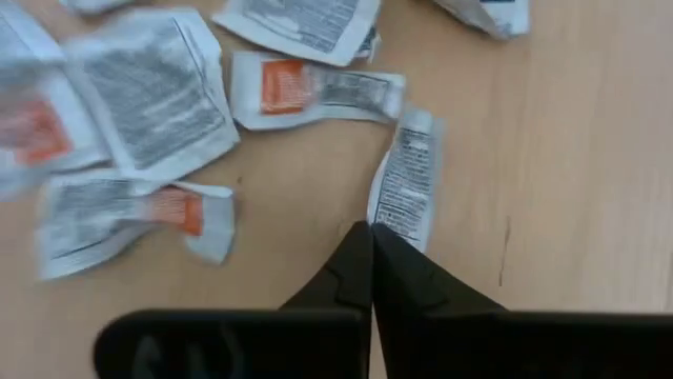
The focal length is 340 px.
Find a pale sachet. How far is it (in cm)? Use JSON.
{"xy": [97, 216], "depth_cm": 11.0}
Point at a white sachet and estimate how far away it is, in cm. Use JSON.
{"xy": [290, 93], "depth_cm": 12.2}
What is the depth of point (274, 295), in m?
0.12
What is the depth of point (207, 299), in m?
0.12
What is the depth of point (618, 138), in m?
0.14
